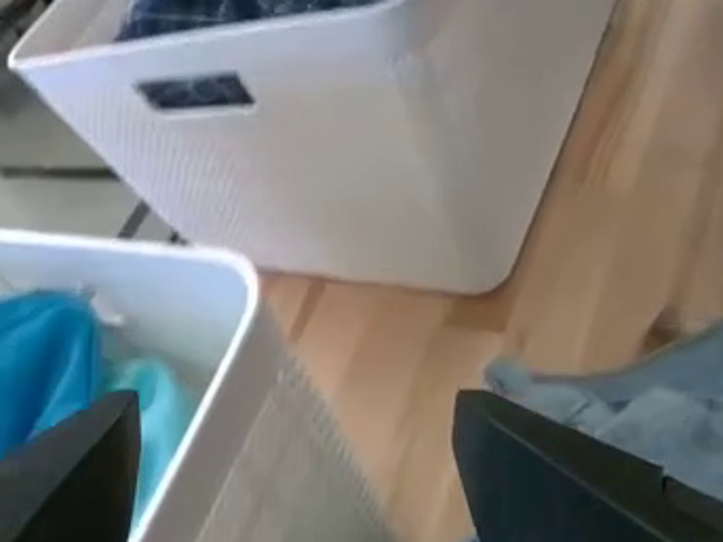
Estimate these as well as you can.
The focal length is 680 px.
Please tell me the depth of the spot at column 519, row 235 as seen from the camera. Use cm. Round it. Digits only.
45
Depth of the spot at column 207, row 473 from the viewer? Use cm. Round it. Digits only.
19
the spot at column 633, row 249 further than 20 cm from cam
yes
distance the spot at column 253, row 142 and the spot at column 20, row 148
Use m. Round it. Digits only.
3.01
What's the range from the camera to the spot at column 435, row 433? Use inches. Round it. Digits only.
16
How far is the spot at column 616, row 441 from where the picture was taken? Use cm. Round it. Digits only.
30
